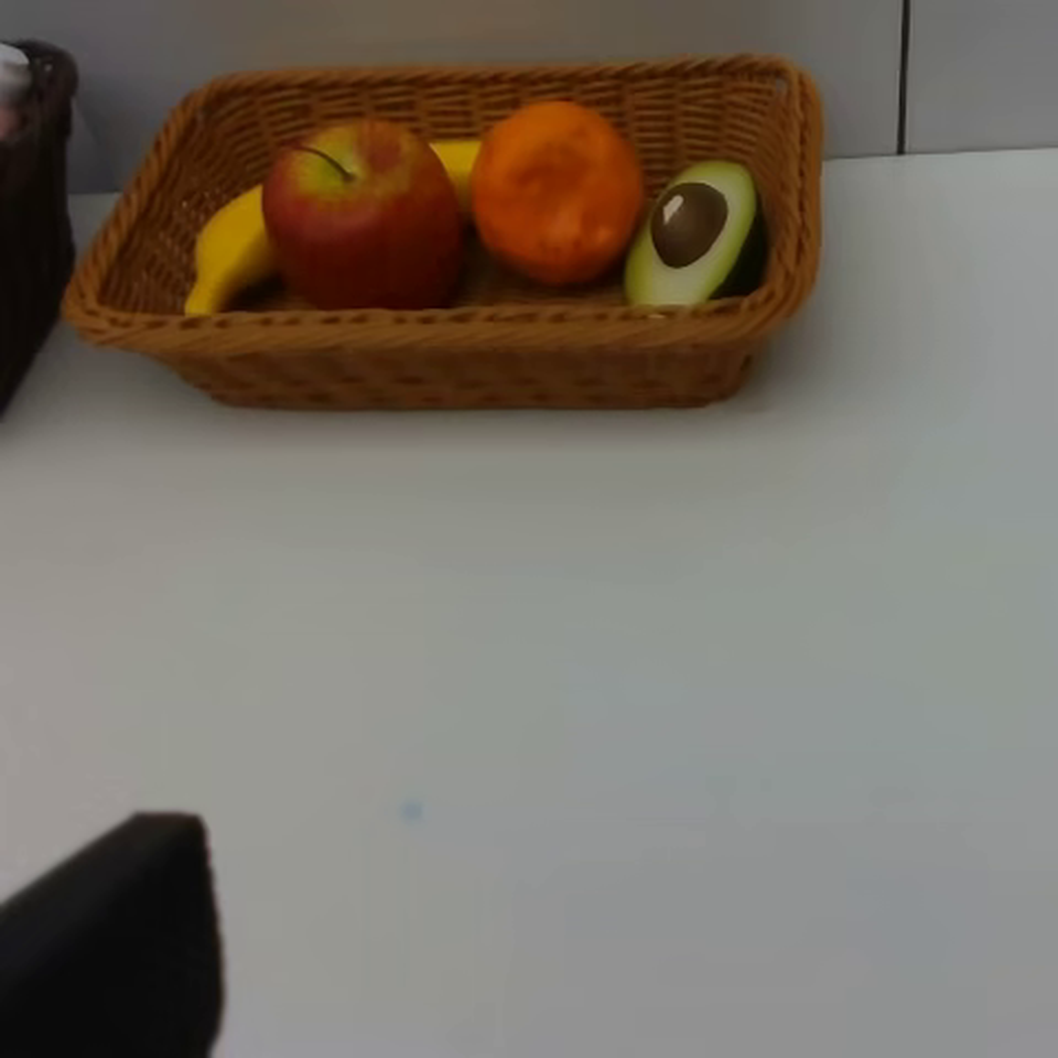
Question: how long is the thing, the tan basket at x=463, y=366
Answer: 293mm

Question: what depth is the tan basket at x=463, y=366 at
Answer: 521mm

